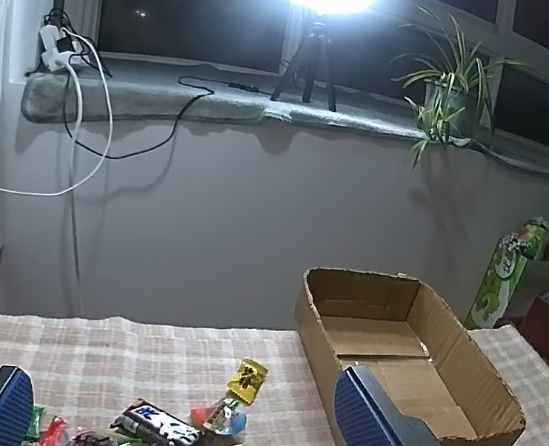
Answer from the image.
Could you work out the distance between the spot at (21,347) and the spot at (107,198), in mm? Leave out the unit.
448
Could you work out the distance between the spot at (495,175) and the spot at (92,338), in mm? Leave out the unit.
904
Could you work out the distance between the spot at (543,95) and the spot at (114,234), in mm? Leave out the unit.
1944
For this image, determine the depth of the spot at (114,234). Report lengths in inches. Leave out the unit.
31.6
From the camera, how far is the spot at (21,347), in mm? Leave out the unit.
362
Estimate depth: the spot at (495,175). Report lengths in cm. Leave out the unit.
95.1
